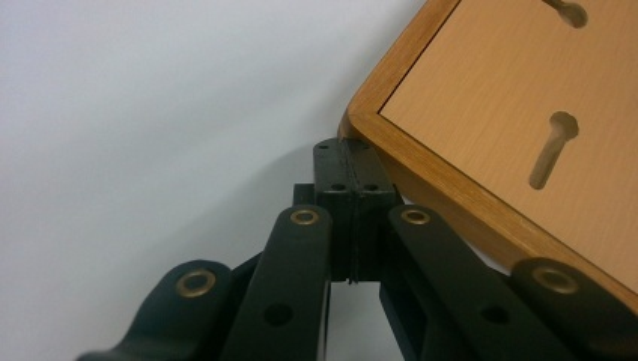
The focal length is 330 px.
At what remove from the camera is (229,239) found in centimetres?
11.0

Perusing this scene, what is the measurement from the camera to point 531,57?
0.145 m

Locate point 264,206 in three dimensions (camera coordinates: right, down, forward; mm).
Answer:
(-19, 9, 115)

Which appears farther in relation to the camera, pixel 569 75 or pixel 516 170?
pixel 569 75

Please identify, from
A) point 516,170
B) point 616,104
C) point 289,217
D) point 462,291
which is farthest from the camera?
point 616,104

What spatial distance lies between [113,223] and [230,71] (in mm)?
69

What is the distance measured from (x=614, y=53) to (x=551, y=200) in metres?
0.090

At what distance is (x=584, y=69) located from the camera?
0.147m

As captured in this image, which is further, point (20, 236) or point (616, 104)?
point (616, 104)

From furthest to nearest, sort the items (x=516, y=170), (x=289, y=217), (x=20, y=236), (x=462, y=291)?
(x=516, y=170)
(x=20, y=236)
(x=289, y=217)
(x=462, y=291)

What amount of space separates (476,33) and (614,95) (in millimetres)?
69

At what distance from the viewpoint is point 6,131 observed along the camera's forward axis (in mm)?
110

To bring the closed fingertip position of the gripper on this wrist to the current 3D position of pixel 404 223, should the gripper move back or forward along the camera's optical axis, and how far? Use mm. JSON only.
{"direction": "back", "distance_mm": 33}

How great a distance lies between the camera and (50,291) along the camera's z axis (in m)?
0.099

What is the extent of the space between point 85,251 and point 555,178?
0.569 feet

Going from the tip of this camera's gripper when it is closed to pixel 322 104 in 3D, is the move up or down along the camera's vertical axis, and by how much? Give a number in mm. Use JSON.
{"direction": "up", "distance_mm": 25}

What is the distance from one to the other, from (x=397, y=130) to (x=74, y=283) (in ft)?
0.372

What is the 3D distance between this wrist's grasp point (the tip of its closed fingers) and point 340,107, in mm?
33

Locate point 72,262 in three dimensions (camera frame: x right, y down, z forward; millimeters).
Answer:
(-78, 26, 102)

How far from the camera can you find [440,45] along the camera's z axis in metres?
0.138

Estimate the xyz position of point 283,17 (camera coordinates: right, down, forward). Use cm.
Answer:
(-1.5, -6.9, 13.8)

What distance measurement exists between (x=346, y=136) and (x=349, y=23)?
0.200ft

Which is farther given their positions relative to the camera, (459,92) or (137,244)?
(459,92)

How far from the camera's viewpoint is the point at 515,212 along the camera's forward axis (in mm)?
107

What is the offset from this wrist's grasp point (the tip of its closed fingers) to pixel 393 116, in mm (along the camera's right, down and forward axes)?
(21, -17, 4)

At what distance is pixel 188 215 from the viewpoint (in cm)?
11.1

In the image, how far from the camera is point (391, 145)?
0.106 m
